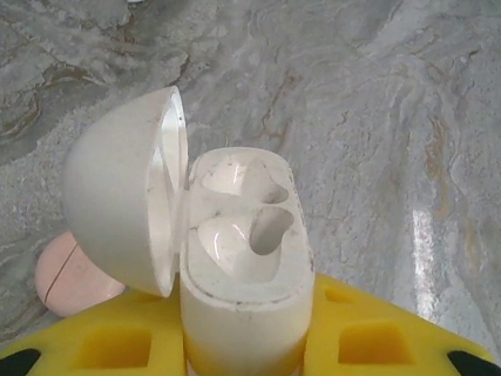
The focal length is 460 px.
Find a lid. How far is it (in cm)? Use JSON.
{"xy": [124, 170], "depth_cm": 6.4}
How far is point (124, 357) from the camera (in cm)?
7.0
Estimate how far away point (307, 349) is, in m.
0.063
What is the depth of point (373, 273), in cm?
27.6
